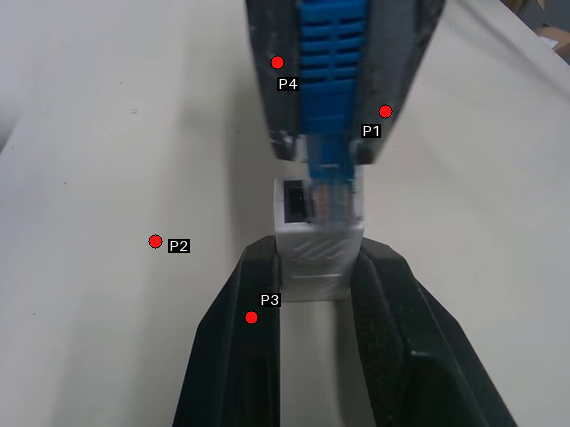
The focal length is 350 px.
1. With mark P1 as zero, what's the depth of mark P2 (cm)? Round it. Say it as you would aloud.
Five centimetres
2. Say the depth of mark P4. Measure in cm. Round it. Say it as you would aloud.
Six centimetres
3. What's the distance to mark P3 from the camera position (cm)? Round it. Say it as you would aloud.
Six centimetres
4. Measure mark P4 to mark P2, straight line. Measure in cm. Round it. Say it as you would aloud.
Seven centimetres
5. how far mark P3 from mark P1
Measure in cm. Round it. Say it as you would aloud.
Four centimetres
